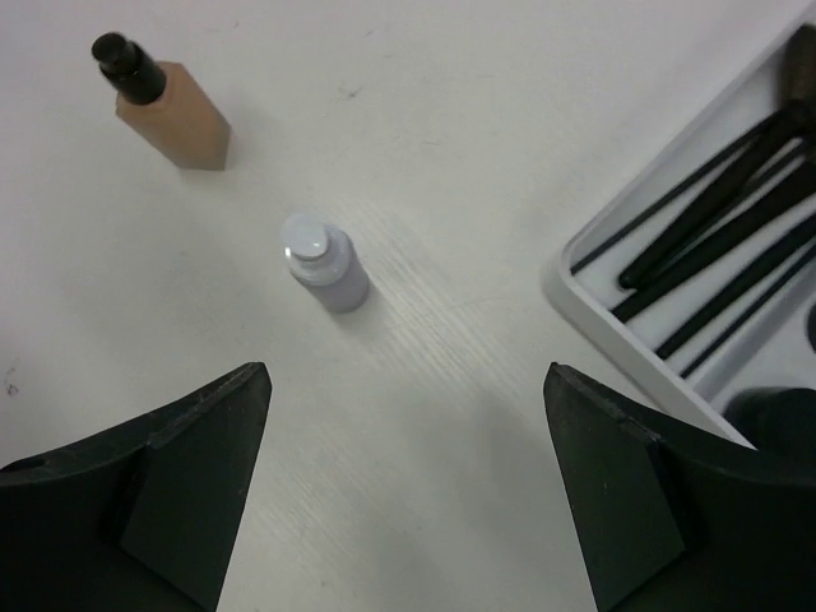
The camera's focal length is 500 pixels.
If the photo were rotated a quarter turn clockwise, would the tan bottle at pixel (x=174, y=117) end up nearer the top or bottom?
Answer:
top
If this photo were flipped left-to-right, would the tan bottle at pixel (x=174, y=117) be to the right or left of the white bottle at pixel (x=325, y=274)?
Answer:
right
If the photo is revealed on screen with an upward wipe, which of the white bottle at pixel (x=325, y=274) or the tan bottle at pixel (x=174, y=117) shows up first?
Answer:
the white bottle
